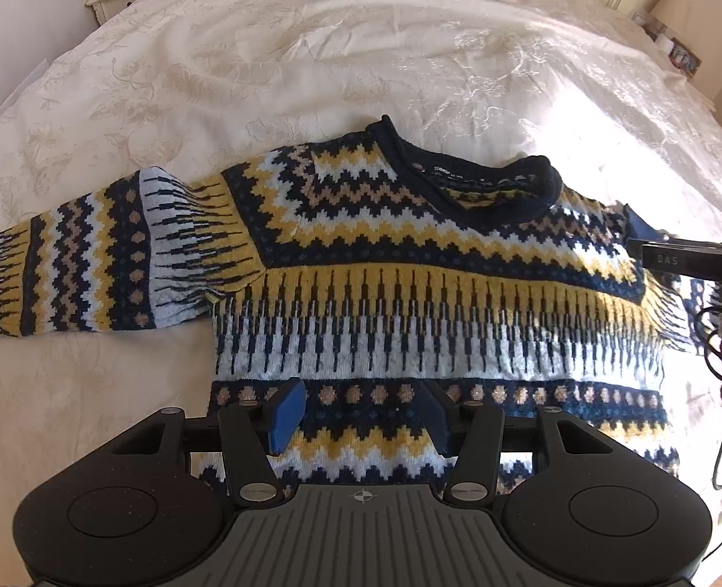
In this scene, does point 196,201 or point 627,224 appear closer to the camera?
point 196,201

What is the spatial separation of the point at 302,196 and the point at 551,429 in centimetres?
25.5

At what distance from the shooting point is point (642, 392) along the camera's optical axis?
239 millimetres

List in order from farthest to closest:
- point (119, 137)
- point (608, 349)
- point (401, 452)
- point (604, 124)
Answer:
1. point (604, 124)
2. point (119, 137)
3. point (608, 349)
4. point (401, 452)

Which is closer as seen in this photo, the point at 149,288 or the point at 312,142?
the point at 149,288

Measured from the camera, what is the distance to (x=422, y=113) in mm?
335

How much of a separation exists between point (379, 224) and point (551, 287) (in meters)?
0.153

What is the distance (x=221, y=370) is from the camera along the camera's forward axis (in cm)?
21.9

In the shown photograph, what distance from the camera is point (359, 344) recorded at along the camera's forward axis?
239mm

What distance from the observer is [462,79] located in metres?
0.384

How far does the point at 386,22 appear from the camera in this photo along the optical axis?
1.450ft

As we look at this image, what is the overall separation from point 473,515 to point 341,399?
176mm

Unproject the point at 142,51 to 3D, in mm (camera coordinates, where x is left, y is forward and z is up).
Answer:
(332, 372, 372)

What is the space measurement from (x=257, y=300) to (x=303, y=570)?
0.699ft

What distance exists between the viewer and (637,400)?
0.235 metres

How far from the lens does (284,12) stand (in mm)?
445

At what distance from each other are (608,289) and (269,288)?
0.975 ft

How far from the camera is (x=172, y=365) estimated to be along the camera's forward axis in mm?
222

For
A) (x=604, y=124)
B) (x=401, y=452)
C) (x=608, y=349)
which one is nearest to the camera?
(x=401, y=452)

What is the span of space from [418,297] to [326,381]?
0.089 metres

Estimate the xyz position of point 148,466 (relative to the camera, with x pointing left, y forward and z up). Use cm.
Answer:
(4.7, 6.1, -3.7)

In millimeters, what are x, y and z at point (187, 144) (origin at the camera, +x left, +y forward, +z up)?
(164, 290, 142)

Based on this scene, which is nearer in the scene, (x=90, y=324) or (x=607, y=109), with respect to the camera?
(x=90, y=324)
